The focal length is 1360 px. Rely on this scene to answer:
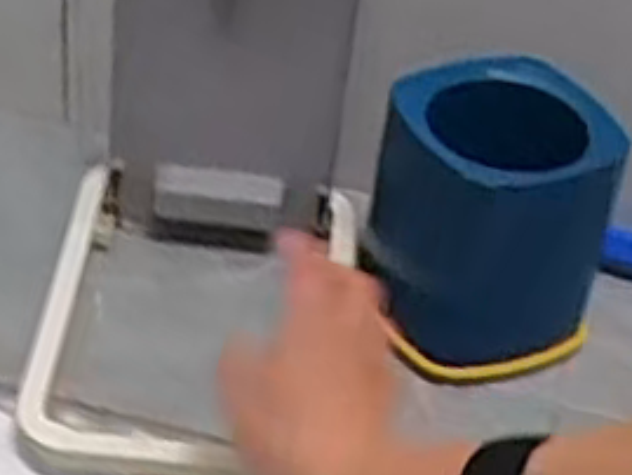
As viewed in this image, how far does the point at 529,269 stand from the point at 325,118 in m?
0.142

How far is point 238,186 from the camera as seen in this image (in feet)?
2.420

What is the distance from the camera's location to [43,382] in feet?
2.181

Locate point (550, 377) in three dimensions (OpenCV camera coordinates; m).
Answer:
(0.121, 0.072, 0.705)

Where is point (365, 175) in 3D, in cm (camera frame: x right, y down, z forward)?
(2.8, -3.5, 77.8)

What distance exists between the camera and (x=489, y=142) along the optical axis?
726mm

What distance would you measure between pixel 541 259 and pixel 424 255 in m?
0.066

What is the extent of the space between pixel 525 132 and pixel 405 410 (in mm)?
158

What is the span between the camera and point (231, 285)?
74.0 cm

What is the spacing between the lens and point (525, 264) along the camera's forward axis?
0.765 meters

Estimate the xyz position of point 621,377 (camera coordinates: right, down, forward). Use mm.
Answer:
(160, 73, 716)

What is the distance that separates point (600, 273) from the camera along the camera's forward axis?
76.5cm

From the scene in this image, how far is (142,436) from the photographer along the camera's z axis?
2.093ft

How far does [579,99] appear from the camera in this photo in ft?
2.263

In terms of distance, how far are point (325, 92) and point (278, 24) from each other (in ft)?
0.171

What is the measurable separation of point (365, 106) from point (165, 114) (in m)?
0.118

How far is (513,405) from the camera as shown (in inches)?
27.41
